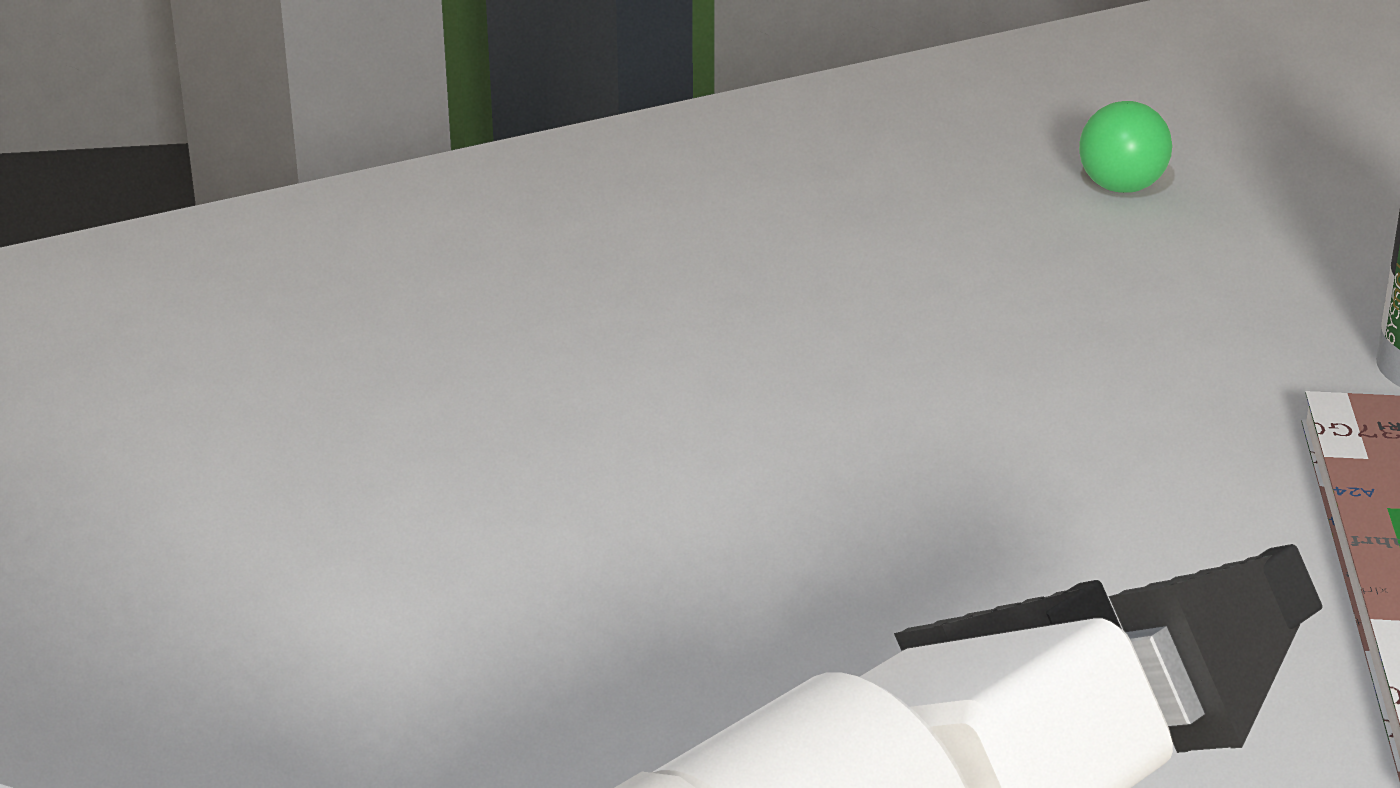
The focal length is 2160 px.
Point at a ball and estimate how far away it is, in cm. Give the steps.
Pixel: (1125, 146)
Endpoints: (1079, 147), (1171, 147)
Size in pixels = 1171 - 1079 = 92 px
Physical size ~ 4.2 cm
Depth = focal length * physical size / size in pixels = 2160 * 4.2 / 92 = 98.6 cm
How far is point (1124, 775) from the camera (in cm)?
46.8
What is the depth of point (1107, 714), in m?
0.47
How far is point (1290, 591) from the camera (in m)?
0.51
